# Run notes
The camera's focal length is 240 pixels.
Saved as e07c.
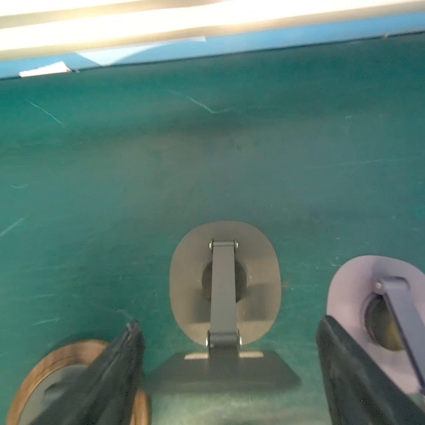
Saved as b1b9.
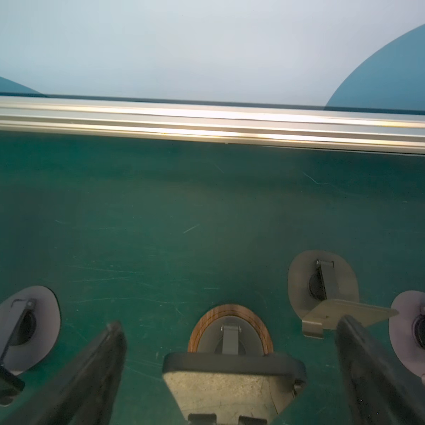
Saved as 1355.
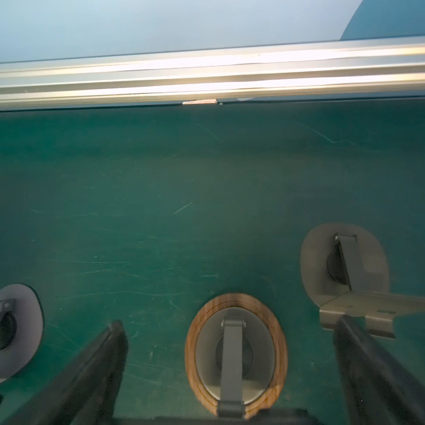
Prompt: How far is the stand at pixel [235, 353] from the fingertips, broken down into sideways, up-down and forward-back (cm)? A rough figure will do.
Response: Go 1cm right, 10cm down and 5cm forward.

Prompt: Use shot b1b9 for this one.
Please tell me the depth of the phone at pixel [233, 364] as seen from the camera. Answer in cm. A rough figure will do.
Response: Roughly 11cm.

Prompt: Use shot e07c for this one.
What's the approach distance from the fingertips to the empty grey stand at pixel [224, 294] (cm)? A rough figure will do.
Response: Close to 5cm.

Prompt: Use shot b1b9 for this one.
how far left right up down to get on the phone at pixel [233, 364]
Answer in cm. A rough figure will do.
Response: The offset is 0cm right and 3cm down.

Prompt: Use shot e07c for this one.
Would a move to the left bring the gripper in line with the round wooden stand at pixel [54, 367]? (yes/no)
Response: yes

